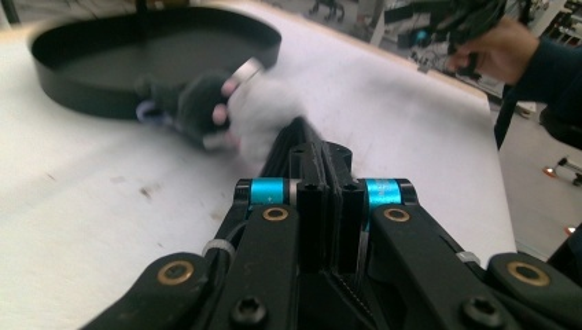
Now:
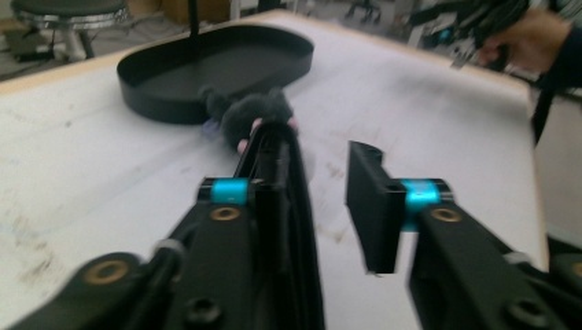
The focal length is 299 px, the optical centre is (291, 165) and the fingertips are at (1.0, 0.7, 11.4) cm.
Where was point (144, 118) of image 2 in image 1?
[66, 110]
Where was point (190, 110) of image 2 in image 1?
[127, 102]
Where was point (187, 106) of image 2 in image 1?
[124, 97]
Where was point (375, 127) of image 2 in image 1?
[348, 131]
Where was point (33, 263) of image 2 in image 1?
out of view
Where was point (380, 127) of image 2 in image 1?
[353, 131]
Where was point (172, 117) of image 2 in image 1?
[103, 109]
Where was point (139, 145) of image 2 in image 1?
[56, 143]
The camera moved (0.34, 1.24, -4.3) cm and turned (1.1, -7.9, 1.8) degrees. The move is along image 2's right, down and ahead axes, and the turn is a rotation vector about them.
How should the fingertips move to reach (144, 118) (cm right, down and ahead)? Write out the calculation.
Match in image 1: (66, 110)
Lens distortion: small
Corrected for the turn = (66, 110) rotated by (-1.1, 7.9, -1.8) degrees = (124, 126)
Disparity in x = 124 − 144 = -20 px
Pixels from centre = 124 − 291 = -167 px
Depth = (focal length × move right − pixels from centre × move ahead) ÷ disparity = (299 × 0.34 − (-167) × (-4.3)) ÷ (-20) = (101.66 − 718.1) ÷ (-20) = -616.44 ÷ (-20) = 30.8 cm
Right of the camera = (x − centre x) × depth ÷ focal length = (144 − 291) × 30.8 ÷ 299 = -15.1 cm
Down from the camera = (y − centre y) × depth ÷ focal length = (118 − 165) × 30.8 ÷ 299 = -4.8 cm
Offset = (right, down, depth) − fingertips = (-15.1, -4.8, 30.8) − (1.0, 0.7, 11.4) = (-16.1, -5.5, 19.4) cm
Is that point where the fingertips would close? no
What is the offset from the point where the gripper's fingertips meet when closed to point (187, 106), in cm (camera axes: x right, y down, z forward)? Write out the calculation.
Match in image 1: (124, 97)
Lens distortion: small
Corrected for the turn = (124, 97) rotated by (-1.1, 7.9, -1.8) degrees = (173, 111)
Disparity in x = 173 − 187 = -14 px
Pixels from centre = 173 − 291 = -118 px
Depth = (focal length × move right − pixels from centre × move ahead) ÷ disparity = (299 × 0.34 − (-118) × (-4.3)) ÷ (-14) = (101.66 − 507.4) ÷ (-14) = -405.74 ÷ (-14) = 29.0 cm
Right of the camera = (x − centre x) × depth ÷ focal length = (187 − 291) × 29.0 ÷ 299 = -10.1 cm
Down from the camera = (y − centre y) × depth ÷ focal length = (106 − 165) × 29.0 ÷ 299 = -5.7 cm
Offset = (right, down, depth) − fingertips = (-10.1, -5.7, 29.0) − (1.0, 0.7, 11.4) = (-11.1, -6.4, 17.6) cm
Is that point where the fingertips would close? no
